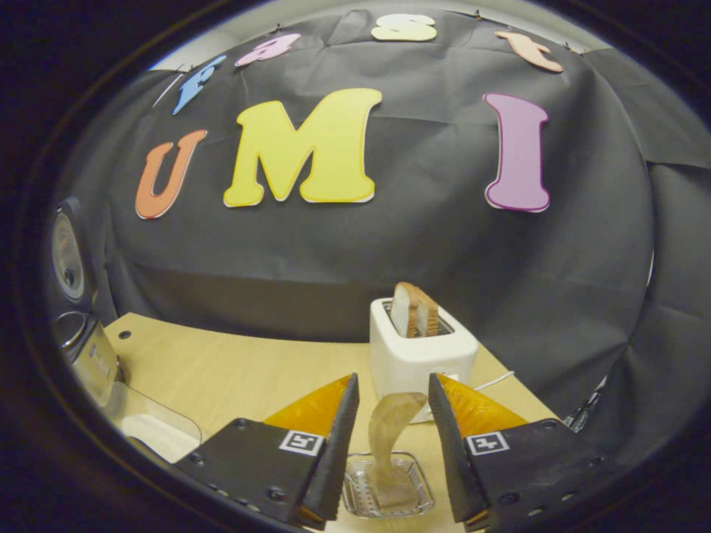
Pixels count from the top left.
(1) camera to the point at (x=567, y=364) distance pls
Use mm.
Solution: approx. 412 mm
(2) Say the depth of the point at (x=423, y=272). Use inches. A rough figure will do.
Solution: approx. 19 in
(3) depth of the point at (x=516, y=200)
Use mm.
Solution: approx. 379 mm
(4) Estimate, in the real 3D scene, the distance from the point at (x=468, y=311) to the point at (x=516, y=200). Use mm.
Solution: approx. 296 mm
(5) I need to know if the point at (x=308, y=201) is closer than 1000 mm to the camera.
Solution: yes
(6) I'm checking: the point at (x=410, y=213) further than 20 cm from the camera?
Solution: yes
